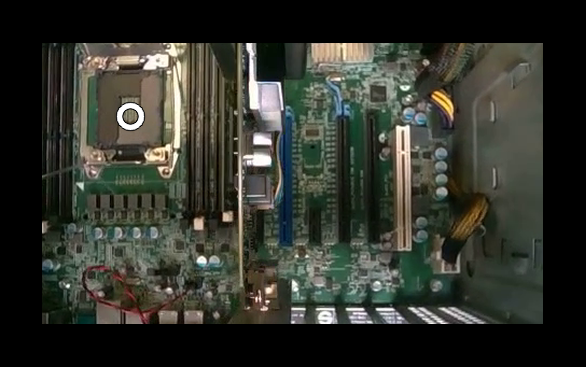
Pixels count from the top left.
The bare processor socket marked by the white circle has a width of 0.048 meters.
